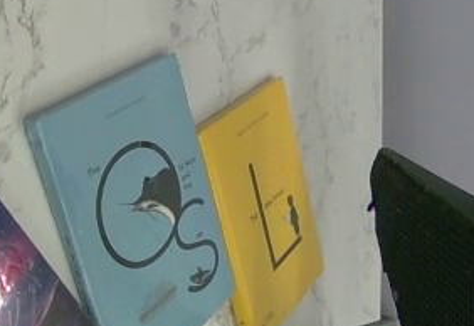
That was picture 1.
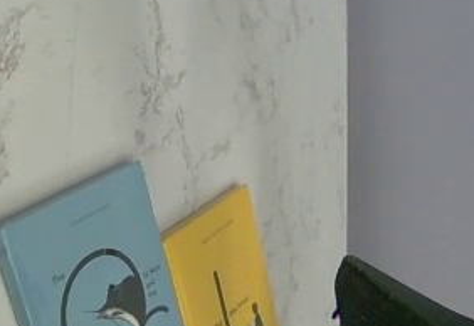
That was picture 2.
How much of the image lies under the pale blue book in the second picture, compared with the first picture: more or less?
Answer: Less.
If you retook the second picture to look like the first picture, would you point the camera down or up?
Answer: Down.
